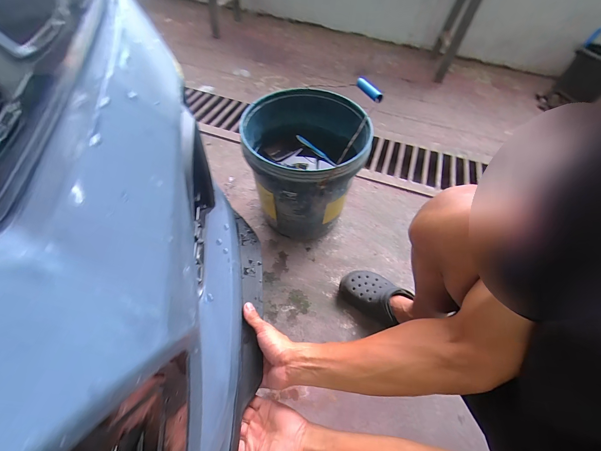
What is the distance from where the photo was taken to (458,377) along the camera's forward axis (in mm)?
302

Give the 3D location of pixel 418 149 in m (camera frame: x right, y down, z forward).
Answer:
(0.498, -0.320, 1.116)

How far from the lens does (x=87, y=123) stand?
0.19 meters

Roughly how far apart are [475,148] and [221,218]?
1167 mm

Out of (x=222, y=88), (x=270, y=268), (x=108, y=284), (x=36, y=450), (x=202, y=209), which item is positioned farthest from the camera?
(x=222, y=88)

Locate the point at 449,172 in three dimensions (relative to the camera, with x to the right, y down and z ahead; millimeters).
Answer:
(603, -216, 1071)

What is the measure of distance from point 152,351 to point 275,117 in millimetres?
691

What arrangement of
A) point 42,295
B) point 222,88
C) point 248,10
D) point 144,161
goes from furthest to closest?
point 248,10
point 222,88
point 144,161
point 42,295

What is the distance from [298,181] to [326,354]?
0.34m

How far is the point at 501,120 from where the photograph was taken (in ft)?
4.37

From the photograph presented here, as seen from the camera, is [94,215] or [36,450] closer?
[36,450]

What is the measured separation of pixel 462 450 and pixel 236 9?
271.6cm

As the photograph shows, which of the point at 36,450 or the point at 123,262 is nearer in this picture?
the point at 36,450

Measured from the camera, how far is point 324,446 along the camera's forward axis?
1.174 ft

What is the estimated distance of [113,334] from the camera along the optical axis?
13.4 cm

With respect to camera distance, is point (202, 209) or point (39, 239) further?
point (202, 209)

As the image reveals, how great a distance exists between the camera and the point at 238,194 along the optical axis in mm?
916

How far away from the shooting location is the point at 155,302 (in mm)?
167

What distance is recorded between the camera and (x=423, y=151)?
3.667 feet

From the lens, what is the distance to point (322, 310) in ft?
2.33

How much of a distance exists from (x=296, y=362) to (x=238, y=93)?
1.29 meters

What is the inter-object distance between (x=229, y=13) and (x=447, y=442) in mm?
2689

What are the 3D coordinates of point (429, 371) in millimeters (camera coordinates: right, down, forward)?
(154, 174, 315)
